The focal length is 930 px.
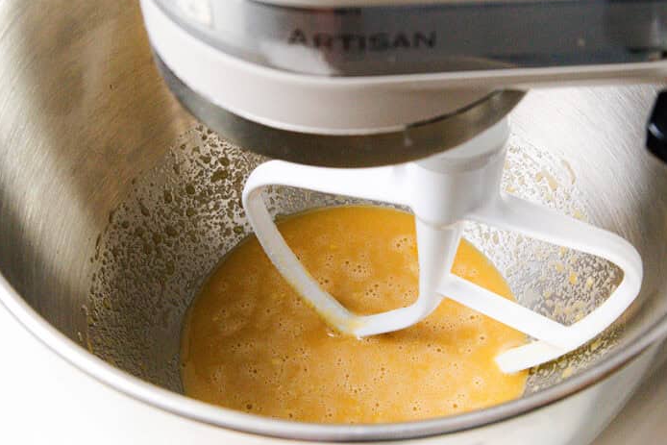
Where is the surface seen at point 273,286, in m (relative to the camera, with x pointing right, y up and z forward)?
(-0.04, -0.04, 0.65)

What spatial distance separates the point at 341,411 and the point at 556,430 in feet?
0.74

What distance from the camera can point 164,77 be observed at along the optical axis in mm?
325

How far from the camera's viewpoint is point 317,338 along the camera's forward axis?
24.2 inches

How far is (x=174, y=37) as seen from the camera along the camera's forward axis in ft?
0.93

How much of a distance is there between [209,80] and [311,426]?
12 cm

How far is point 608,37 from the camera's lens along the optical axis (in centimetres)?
26

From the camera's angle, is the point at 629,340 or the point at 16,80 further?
the point at 16,80

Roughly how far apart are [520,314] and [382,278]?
5.8 inches

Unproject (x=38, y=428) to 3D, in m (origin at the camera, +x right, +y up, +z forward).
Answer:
(-0.16, -0.11, 0.53)

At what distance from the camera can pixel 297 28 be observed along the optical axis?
253 millimetres

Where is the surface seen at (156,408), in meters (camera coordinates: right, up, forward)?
(-0.06, -0.07, 0.34)

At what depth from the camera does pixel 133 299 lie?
60cm

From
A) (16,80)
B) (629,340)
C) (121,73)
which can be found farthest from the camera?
(121,73)

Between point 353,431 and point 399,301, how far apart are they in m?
0.33

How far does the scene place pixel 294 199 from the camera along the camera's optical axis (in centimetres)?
68

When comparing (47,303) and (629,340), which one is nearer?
(629,340)

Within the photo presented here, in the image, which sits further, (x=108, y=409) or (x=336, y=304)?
(x=336, y=304)

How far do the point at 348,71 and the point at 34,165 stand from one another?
0.30 metres

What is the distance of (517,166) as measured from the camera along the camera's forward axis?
630 mm

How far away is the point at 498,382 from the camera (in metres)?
0.58

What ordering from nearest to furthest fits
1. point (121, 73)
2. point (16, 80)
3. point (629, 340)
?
point (629, 340) → point (16, 80) → point (121, 73)

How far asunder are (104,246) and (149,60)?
0.40 ft
